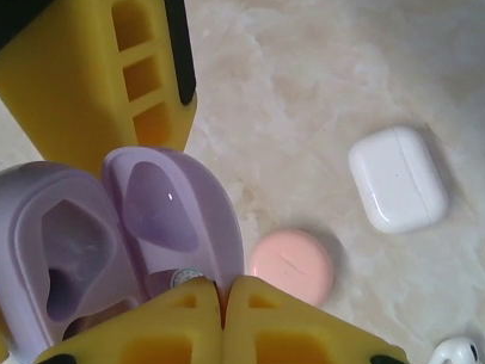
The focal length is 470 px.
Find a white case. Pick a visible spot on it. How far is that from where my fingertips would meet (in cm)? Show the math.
Where the fingertips would meet: pixel (225, 304), depth ≈ 9.3 cm
White case: pixel (398, 178), depth ≈ 26.2 cm
Forward = object depth - fingertip depth = 26.2 - 9.3 = 16.9 cm
Right of the fingertips ≈ 9.8 cm
Down from the fingertips ≈ -0.6 cm
Total distance = sqrt(forward^2 + right^2 + down^2) = sqrt(16.9^2 + 9.8^2 + (-0.6)^2) = 19.5 cm
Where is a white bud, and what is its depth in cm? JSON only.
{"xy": [456, 361], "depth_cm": 23.7}
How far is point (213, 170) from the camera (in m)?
0.316
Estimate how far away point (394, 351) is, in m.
0.065
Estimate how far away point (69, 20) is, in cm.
9.3
